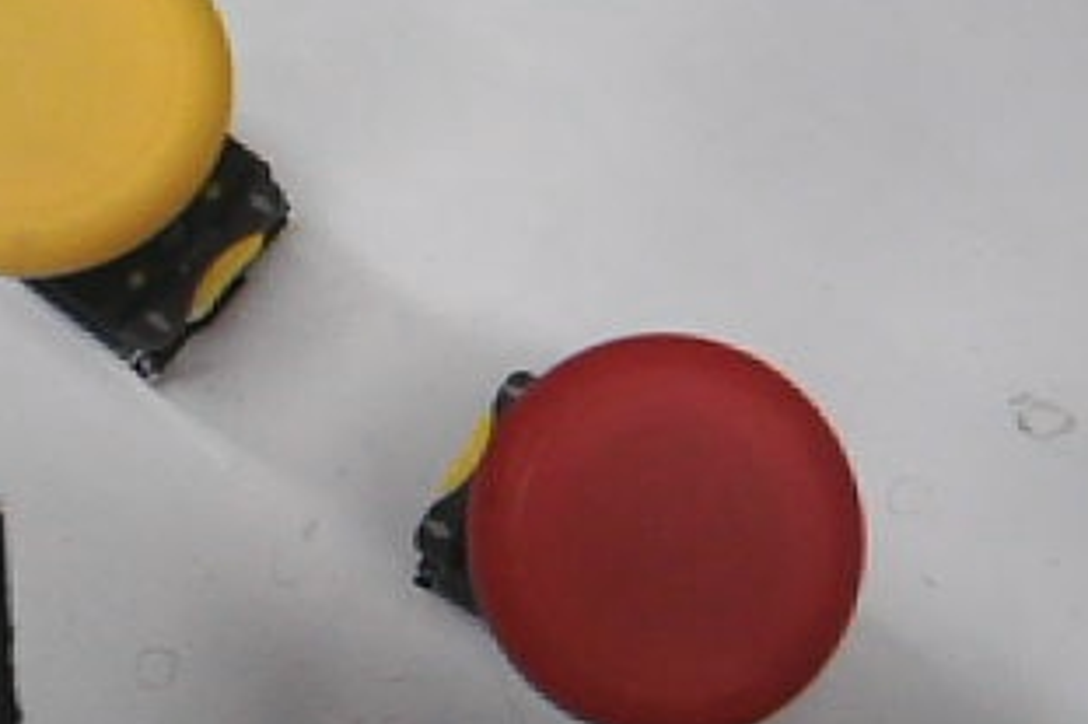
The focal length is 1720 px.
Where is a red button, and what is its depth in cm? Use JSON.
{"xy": [666, 519], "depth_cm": 16.5}
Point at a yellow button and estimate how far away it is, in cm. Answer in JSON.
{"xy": [29, 78], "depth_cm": 16.8}
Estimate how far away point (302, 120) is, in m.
0.248
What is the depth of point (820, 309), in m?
0.251
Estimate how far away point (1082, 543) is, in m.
0.248
